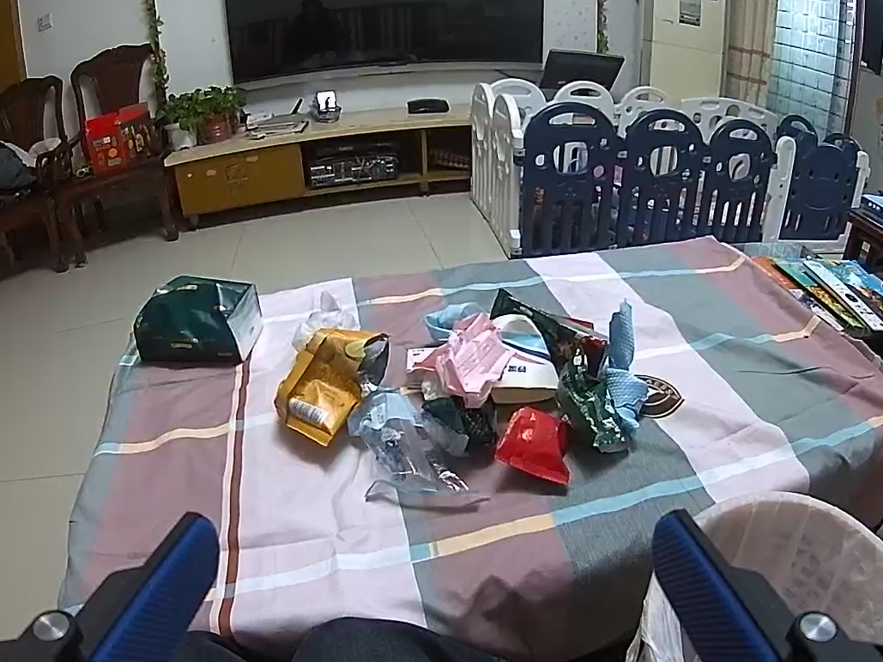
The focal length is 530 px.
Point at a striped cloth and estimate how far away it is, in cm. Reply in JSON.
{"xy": [301, 530], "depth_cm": 42.2}
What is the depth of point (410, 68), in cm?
245.7
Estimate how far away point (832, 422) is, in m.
0.487
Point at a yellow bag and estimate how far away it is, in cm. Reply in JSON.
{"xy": [324, 390], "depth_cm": 50.1}
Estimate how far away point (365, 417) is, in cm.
49.4
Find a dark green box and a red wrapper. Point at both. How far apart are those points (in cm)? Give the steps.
Dark green box: pixel (196, 332), depth: about 60.3 cm
Red wrapper: pixel (533, 446), depth: about 45.4 cm
Difference across the image: about 39.5 cm
Depth difference = 60.3 - 45.4 = 14.9 cm
Distance = sqrt(difference across the image^2 + depth difference^2) = sqrt(39.5^2 + 14.9^2) = 42.2 cm
